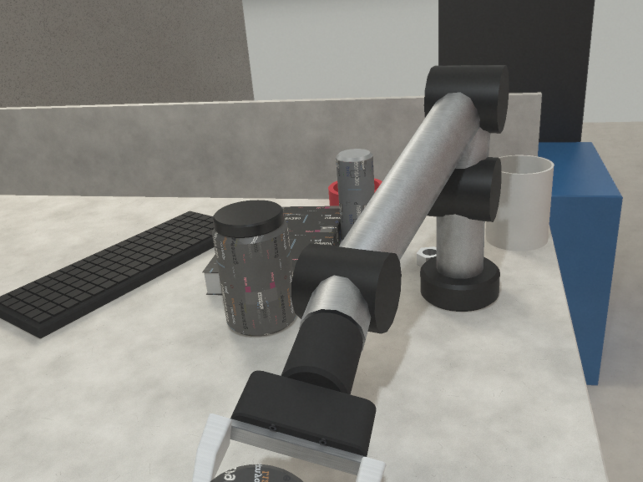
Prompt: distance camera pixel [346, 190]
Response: 86.7 cm

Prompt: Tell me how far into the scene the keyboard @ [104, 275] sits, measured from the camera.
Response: 84.1 cm

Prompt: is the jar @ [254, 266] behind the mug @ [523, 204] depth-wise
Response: nope

